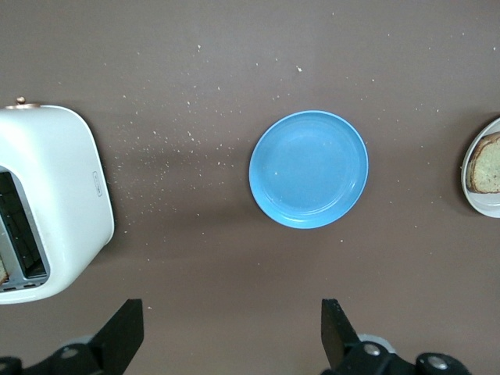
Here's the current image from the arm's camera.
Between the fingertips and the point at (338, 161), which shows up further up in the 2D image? the point at (338, 161)
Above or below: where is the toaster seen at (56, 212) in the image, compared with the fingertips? above
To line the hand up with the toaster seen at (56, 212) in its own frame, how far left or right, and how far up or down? left: 21.1 centimetres, up: 2.2 centimetres
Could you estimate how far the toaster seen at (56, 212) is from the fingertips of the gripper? 27.6 centimetres
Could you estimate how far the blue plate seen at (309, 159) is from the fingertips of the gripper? 37.6 centimetres
